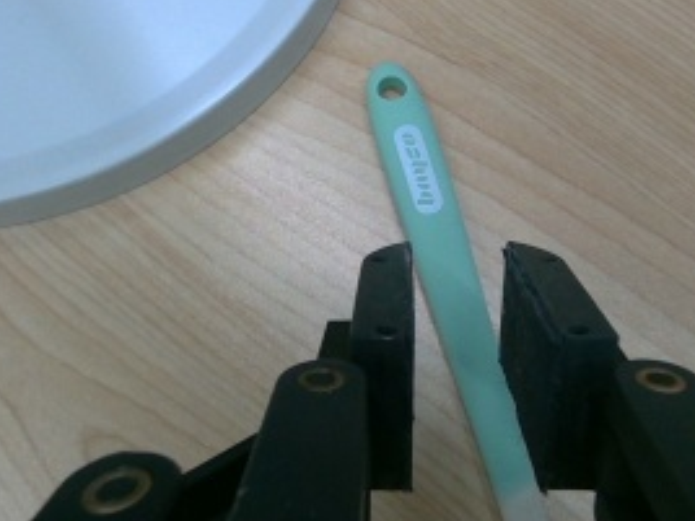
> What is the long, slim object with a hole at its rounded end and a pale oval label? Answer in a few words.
A mint-green utensil handle
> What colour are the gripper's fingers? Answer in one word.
Black
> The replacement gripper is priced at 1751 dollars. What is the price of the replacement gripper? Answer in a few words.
1751 dollars
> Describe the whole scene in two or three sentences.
A black gripper reaches over a light wood-grain surface, with its two fingers on either side of a long, slim mint-green handle that has a hole at its end. Part of a pale, round-edged object is visible in the upper left corner.
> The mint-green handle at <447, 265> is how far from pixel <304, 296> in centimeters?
3.6 cm
